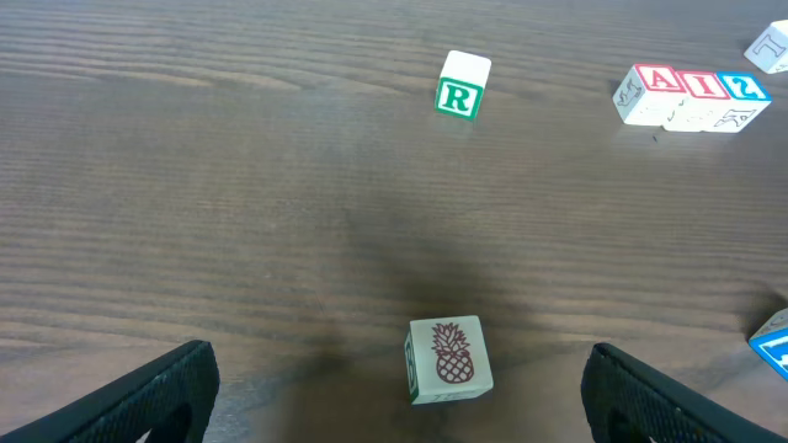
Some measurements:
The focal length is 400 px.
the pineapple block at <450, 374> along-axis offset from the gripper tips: 1.7in
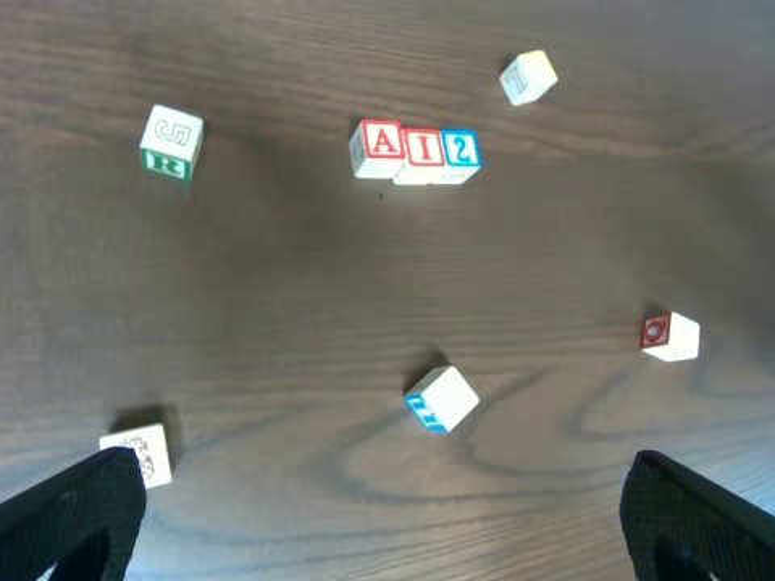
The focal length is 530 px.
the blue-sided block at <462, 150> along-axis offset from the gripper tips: 12.6in
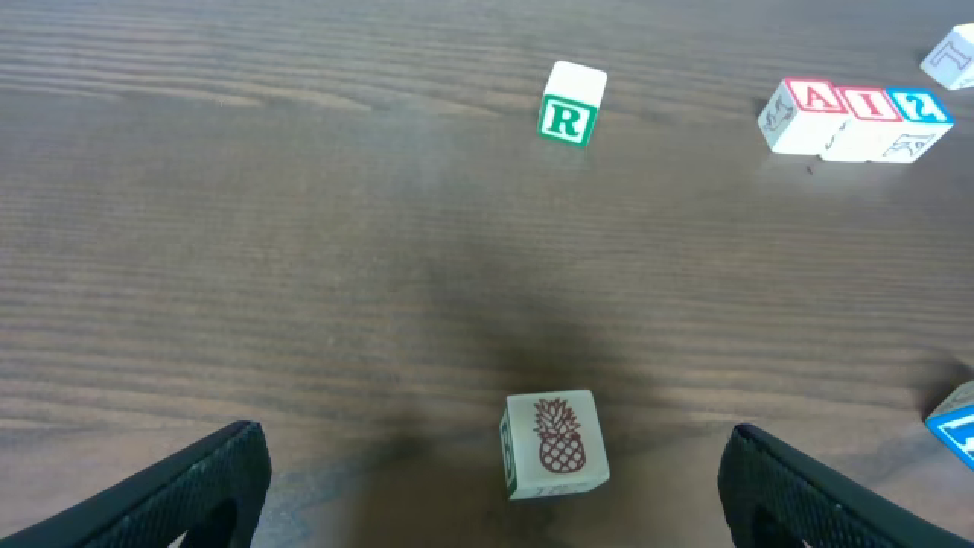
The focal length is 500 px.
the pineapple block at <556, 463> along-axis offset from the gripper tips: 1.7in
